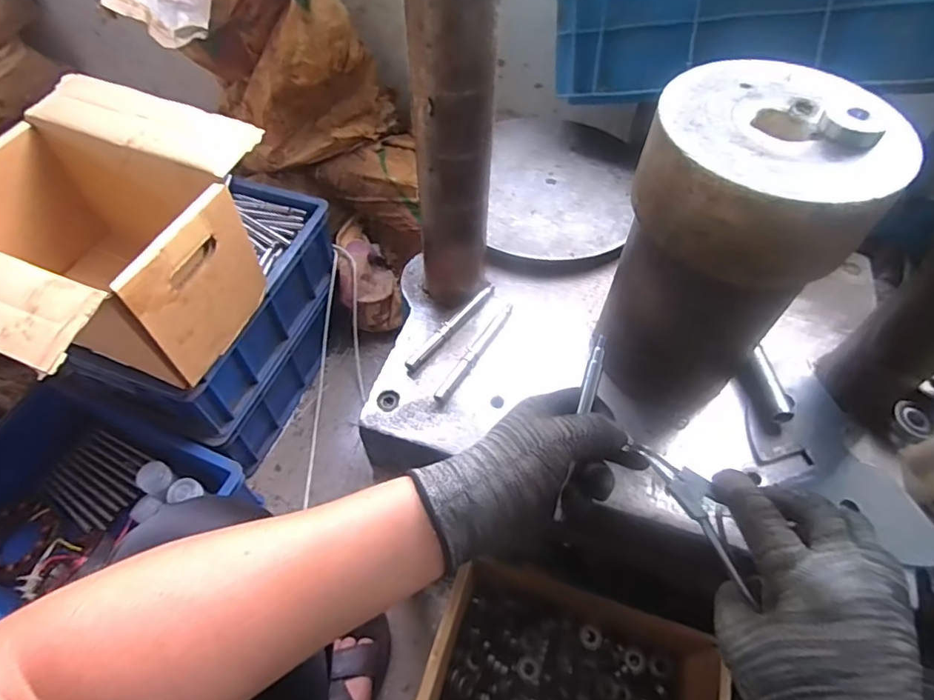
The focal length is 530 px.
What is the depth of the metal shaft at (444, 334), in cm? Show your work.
Edges: (407, 371), (493, 285)
True span ≈ 12.4 cm
Span in pixels = √((493 − 407)² + (371 − 285)²) = 122 px
Depth = focal length × true span / span in pixels = 530 × 12.4 / 122 = 53.9 cm
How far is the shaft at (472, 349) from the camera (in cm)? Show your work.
Edges: (511, 303), (436, 402)
True span ≈ 12.3 cm
Span in pixels = √((511 − 436)² + (402 − 303)²) = 124 px
Depth = focal length × true span / span in pixels = 530 × 12.3 / 124 = 52.6 cm
